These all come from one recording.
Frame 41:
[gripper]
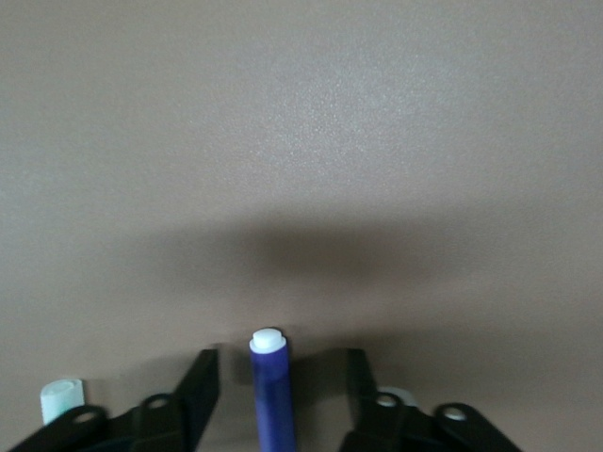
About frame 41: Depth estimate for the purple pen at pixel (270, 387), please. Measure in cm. Around 14.6 centimeters
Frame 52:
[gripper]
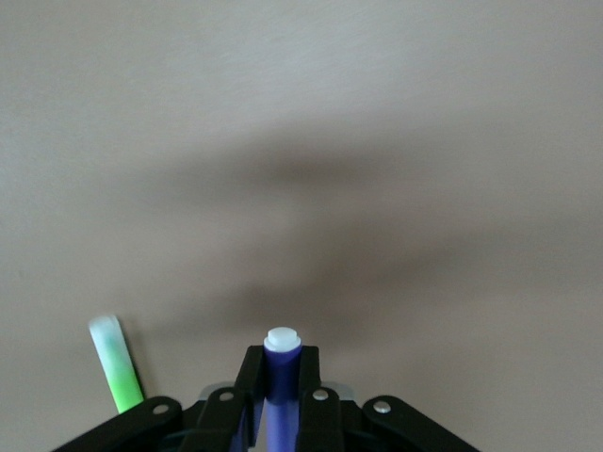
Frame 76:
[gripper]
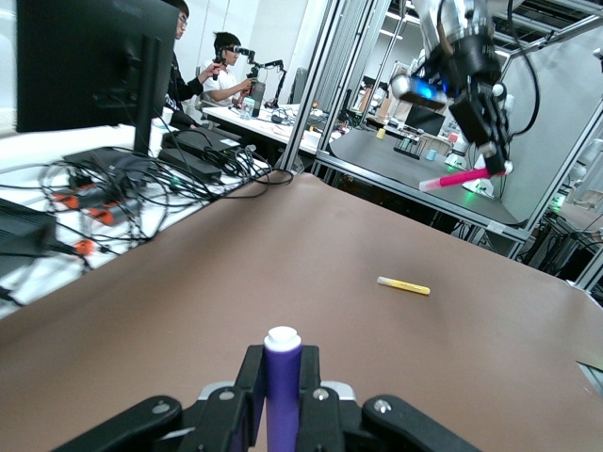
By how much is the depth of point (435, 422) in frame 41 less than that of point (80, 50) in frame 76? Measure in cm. 68.8 centimeters
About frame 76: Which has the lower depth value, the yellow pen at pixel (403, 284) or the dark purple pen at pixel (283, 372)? The dark purple pen
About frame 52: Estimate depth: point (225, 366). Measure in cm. Around 21.0 centimeters
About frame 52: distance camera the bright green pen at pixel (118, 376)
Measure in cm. Around 20.8 centimeters
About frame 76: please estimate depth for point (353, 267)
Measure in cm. Around 83.0 centimeters
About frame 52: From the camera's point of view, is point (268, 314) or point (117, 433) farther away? Point (268, 314)
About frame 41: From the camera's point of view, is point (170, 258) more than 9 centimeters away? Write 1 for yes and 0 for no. 1
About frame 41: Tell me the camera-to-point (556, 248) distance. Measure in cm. Around 13.7 centimeters
